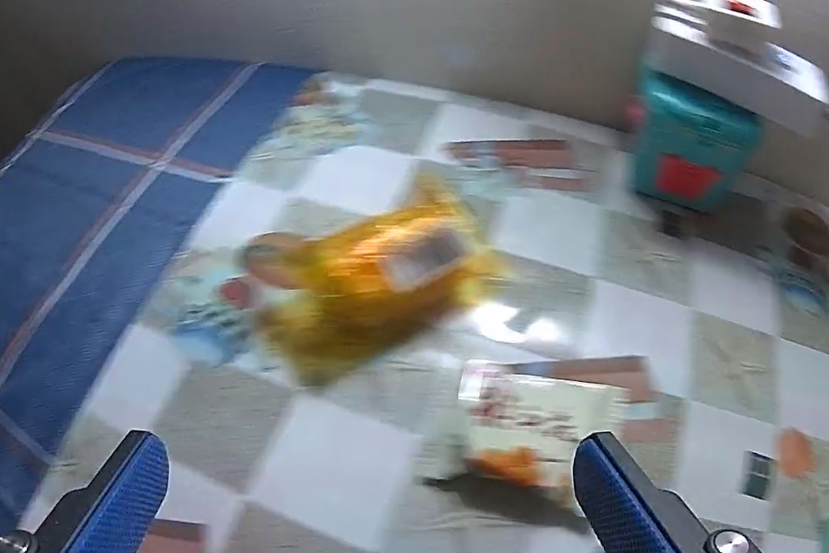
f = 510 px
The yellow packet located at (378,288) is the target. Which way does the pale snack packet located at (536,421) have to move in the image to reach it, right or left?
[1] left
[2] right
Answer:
[1]
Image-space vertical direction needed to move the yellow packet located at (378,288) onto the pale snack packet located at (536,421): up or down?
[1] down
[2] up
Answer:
[1]
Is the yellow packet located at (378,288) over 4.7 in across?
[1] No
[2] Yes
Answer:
[1]
